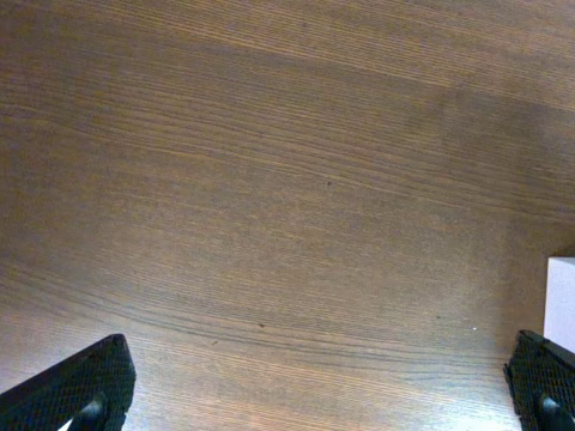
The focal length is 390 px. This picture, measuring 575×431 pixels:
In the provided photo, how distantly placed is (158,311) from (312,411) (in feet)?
0.56

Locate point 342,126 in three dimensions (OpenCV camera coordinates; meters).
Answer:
(0.050, -0.081, 0.348)

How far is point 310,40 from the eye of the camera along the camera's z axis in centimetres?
34.6

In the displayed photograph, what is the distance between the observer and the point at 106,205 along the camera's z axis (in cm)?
37.1

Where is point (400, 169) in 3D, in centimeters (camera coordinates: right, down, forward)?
(10.3, -4.2, 34.5)

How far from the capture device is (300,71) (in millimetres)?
349

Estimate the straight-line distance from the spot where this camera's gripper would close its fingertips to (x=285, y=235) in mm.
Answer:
264

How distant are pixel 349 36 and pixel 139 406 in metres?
0.39

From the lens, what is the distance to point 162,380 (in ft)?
1.23

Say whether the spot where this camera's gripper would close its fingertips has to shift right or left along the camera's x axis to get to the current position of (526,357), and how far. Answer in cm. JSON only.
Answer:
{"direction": "right", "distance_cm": 4.6}

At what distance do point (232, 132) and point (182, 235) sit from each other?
0.343 feet

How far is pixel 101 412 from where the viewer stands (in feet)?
0.28

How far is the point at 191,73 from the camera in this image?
35.7 centimetres

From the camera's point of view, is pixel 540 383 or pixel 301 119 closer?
pixel 540 383

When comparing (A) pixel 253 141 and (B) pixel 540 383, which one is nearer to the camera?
(B) pixel 540 383

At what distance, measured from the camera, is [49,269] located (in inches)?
14.91

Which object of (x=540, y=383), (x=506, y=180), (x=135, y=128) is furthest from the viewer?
(x=135, y=128)

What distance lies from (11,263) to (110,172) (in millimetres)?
126

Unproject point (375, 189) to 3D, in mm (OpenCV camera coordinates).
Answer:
(81, -24, 348)

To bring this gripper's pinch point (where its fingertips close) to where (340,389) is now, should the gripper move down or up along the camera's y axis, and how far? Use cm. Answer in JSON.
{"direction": "down", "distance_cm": 13.0}

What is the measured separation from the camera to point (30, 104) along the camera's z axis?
371 mm

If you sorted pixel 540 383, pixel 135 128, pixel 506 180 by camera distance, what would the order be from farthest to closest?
1. pixel 135 128
2. pixel 506 180
3. pixel 540 383

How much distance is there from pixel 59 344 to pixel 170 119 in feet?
0.77

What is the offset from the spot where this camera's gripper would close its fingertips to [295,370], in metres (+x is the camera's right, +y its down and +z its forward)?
(0.000, 0.111, 0.270)

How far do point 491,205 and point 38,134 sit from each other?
0.42m

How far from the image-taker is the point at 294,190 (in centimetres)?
35.5

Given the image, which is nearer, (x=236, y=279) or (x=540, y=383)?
(x=540, y=383)
